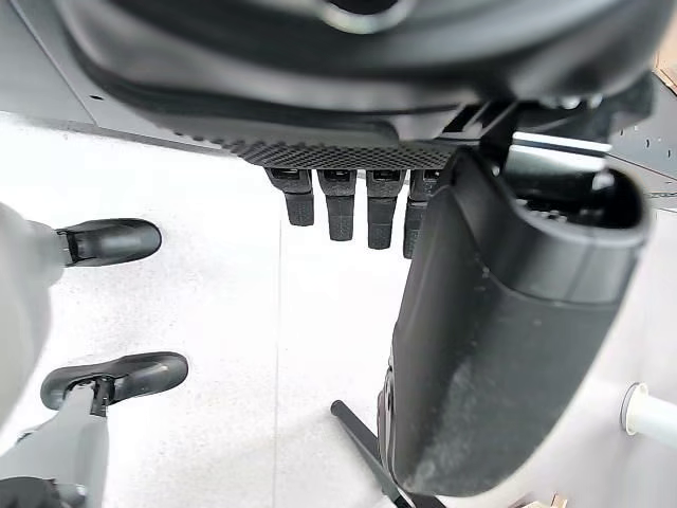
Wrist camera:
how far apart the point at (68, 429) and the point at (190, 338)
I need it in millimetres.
238 millimetres
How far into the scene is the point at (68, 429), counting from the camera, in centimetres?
33.4 centimetres
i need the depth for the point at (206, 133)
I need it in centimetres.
6.3 centimetres
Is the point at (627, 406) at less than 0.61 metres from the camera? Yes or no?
No
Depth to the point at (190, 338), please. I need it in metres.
0.568 metres
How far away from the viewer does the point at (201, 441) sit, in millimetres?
590 millimetres
